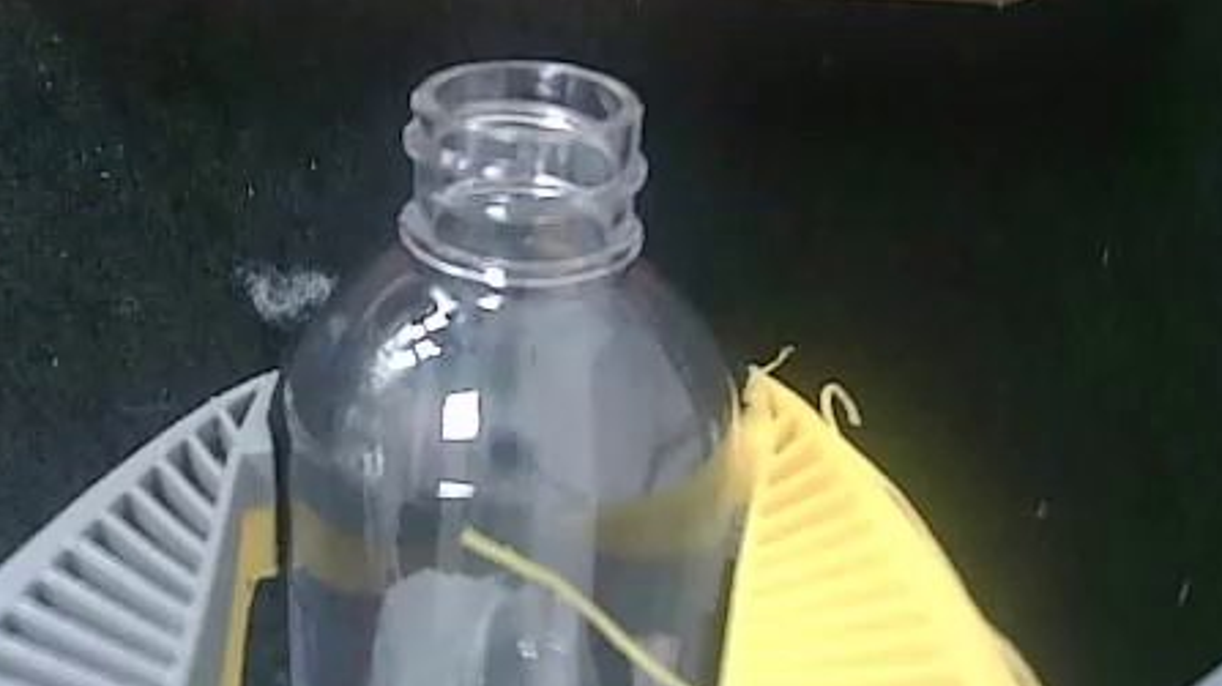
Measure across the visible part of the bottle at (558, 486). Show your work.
True size ~ 4.0 cm
Opposite edges: (287, 494), (730, 482)
Size in pixels = sqrt((730 - 287)**2 + (494 - 482)**2) = 443 px
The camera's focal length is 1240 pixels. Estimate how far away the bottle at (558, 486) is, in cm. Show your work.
Depth = focal length * true size / size in pixels = 1240 * 4.0 / 443 = 11.2 cm
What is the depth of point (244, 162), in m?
0.19
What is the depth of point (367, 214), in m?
0.20
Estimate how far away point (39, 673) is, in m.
0.09
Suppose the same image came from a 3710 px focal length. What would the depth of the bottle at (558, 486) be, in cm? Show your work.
Depth = focal length * true size / size in pixels = 3710 * 4.0 / 443 = 33.5 cm
